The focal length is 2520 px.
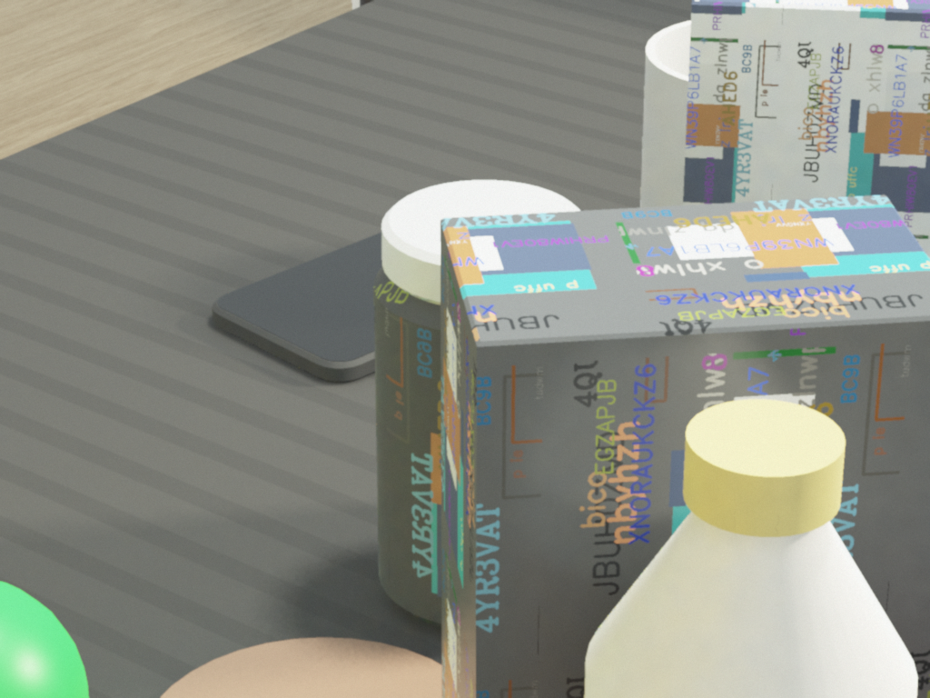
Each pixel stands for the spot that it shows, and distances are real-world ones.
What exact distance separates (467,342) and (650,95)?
1.232 ft

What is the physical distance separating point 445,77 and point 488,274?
1.941 feet

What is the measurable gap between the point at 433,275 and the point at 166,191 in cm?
35.5

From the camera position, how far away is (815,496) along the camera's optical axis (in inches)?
18.42

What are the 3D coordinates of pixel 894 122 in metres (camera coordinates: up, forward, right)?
(0.060, 0.666, 0.114)

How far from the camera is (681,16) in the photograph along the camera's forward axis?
1.19 metres

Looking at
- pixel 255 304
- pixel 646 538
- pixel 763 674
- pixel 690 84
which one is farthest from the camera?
pixel 255 304

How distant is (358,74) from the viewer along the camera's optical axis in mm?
1125

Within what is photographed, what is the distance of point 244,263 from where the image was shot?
949mm

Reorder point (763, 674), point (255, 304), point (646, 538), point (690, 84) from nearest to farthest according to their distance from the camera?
1. point (763, 674)
2. point (646, 538)
3. point (690, 84)
4. point (255, 304)

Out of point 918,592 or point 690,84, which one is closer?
point 918,592

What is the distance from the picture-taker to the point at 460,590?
22.33 inches

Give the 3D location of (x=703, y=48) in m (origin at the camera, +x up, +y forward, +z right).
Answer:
(0.079, 0.663, 0.063)

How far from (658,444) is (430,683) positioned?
0.19m

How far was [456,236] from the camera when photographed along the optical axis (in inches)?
21.88

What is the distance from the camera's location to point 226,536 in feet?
2.54

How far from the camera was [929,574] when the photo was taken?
55.0 cm

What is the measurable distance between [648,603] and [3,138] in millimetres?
2903

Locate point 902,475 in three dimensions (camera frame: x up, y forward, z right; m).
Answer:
(-0.027, 0.538, 0.093)

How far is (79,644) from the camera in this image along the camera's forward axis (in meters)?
0.72

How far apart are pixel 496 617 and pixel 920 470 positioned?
9.6 centimetres

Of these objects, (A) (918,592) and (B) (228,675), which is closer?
(A) (918,592)
